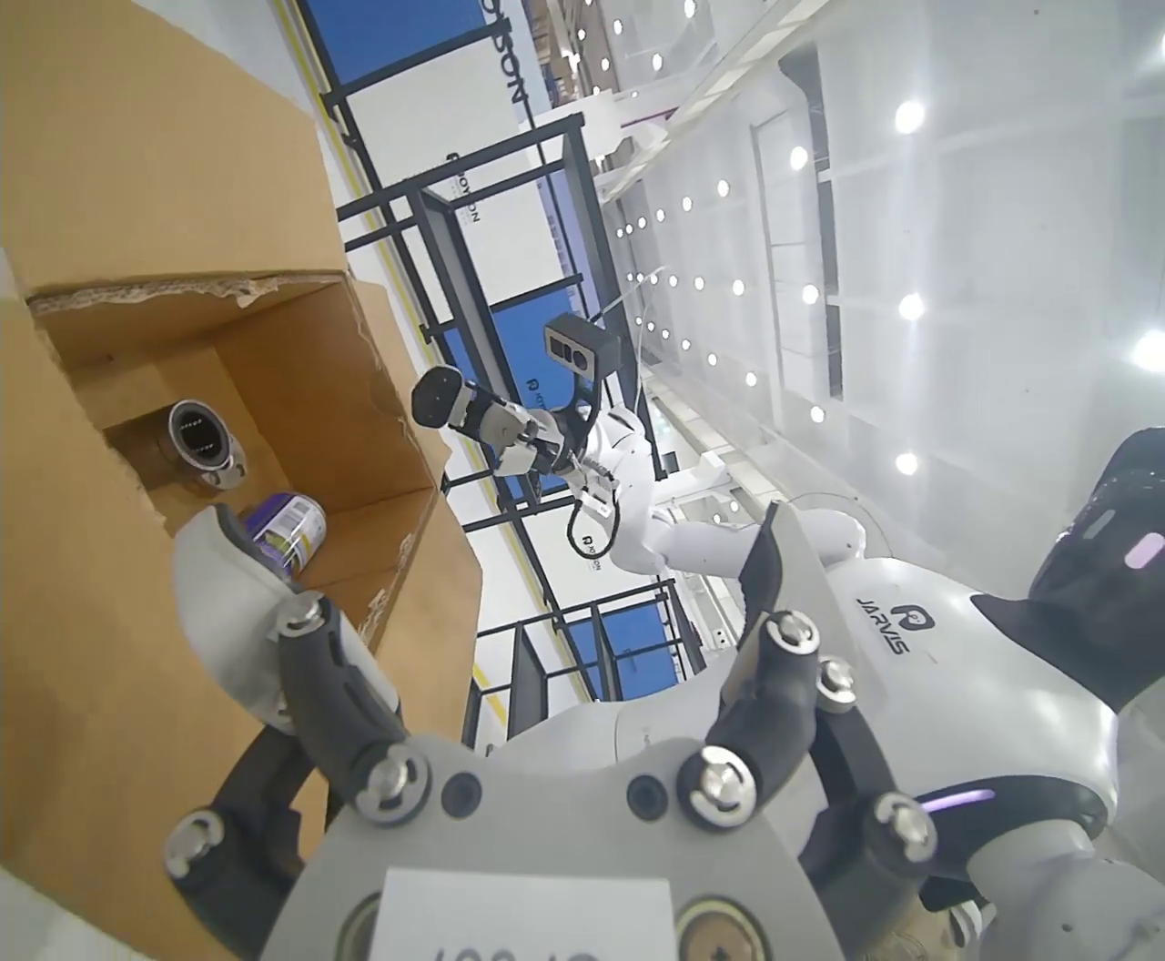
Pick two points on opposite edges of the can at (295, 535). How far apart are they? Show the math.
Physical size ≈ 6.5 cm
Endpoints: (262, 502), (314, 554)
Size in the image = √((314 − 262)² + (554 − 502)²) = 74 px
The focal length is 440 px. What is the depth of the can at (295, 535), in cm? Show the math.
Distance from the camera = focal length × physical size ÷ size in the image = 440 × 6.5 ÷ 74 = 38.6 cm
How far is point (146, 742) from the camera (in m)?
0.12
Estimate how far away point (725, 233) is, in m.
5.38
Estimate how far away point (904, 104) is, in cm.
331.7
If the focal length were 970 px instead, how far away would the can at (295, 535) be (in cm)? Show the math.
Distance from the camera = focal length × physical size ÷ size in the image = 970 × 6.5 ÷ 74 = 85.2 cm
